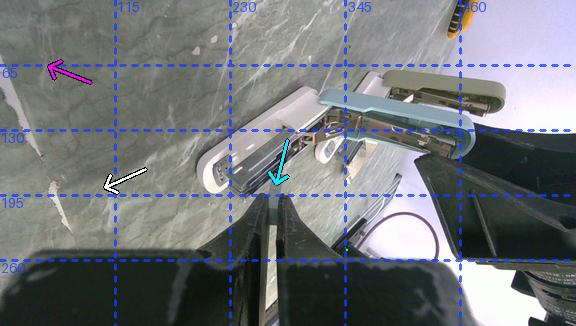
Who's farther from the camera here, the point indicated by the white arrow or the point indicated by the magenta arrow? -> point indicated by the white arrow
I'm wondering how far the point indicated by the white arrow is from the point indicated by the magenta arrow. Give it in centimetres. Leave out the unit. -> 5.7
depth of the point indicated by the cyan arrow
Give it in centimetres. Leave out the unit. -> 15.5
